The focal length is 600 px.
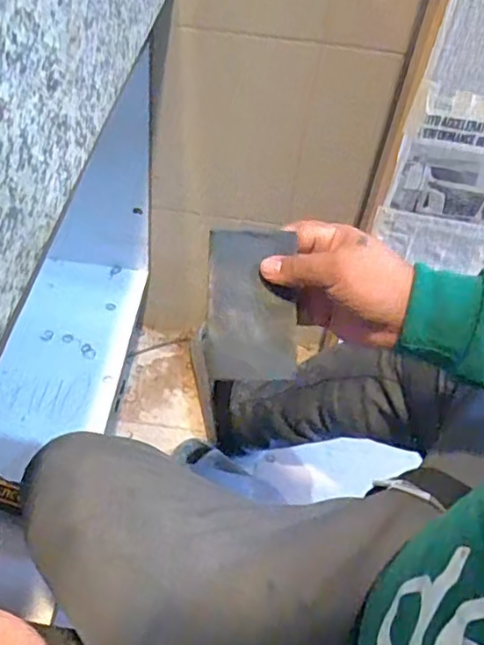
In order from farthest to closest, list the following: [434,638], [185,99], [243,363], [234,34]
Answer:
[185,99]
[234,34]
[243,363]
[434,638]

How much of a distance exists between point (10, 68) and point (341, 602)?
0.37 m

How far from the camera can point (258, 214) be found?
1041 millimetres

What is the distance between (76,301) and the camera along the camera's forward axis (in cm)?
98.7

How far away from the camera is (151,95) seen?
2.705 ft

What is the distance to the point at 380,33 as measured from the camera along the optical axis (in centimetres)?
74.8

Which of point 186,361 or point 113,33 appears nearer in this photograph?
point 113,33

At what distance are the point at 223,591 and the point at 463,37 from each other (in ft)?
1.92

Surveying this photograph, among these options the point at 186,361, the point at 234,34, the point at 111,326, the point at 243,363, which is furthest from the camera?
the point at 186,361

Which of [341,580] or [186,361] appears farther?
[186,361]

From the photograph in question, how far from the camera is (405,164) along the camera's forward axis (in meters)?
0.75

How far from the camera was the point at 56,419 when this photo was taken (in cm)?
83.5

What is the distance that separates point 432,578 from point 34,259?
263mm

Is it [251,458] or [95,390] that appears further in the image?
[251,458]

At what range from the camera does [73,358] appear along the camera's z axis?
90.4 cm

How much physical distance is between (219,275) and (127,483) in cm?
17.4

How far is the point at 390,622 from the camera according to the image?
1.030 feet

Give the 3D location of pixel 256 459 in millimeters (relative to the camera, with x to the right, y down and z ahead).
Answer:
(23, 220, 973)

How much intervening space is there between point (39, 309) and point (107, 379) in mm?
179

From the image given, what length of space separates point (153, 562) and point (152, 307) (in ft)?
2.48

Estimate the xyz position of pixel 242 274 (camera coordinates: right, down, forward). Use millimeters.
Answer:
(0, -37, 456)

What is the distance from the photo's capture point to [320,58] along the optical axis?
0.81 m

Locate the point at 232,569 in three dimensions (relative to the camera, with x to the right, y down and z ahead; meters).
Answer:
(-0.007, 0.168, 0.415)
